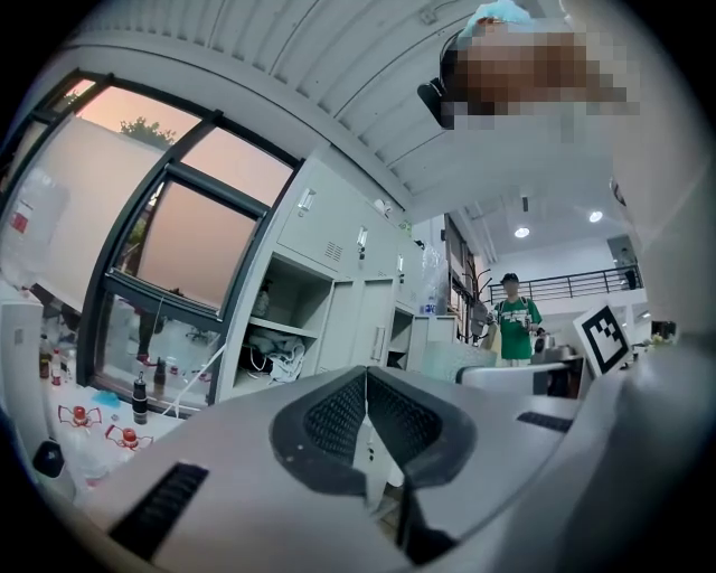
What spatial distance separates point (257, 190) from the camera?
3.745ft

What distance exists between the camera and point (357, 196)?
76.6 cm

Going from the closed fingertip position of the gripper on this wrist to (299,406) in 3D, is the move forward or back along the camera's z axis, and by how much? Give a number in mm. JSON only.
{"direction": "back", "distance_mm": 50}

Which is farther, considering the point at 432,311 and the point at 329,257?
the point at 432,311

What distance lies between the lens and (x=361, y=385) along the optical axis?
0.331 feet

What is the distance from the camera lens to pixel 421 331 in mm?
930

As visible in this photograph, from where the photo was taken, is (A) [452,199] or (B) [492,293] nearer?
(A) [452,199]

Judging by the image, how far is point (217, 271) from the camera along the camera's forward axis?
967 mm

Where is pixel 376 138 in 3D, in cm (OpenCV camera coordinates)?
(15.9, -142.3, 132.8)

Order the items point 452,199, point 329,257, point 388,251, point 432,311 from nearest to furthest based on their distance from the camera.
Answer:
point 329,257 → point 388,251 → point 432,311 → point 452,199

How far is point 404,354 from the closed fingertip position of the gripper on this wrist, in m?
0.96

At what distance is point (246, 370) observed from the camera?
20.01 inches

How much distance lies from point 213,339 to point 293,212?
969 millimetres

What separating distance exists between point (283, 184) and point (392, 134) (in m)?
1.11

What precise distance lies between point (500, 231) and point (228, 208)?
658.3 cm

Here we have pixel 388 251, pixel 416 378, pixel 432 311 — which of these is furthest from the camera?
pixel 432 311

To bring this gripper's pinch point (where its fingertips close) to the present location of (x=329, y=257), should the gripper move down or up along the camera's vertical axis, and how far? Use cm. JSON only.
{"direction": "up", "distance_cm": 15.6}

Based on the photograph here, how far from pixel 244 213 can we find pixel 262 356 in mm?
1056

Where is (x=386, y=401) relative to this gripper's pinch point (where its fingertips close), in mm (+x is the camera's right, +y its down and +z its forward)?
(7, 14, -23)

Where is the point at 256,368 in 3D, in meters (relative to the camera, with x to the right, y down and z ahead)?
(-0.372, 0.302, 0.519)

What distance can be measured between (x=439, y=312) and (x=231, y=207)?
173.6cm

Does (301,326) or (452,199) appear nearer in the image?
(301,326)

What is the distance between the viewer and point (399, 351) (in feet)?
3.13

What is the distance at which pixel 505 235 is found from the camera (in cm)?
449.9

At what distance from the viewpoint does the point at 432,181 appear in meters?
1.66

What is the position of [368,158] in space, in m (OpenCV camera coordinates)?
(0.086, -1.268, 1.457)

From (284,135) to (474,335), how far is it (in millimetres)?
2365
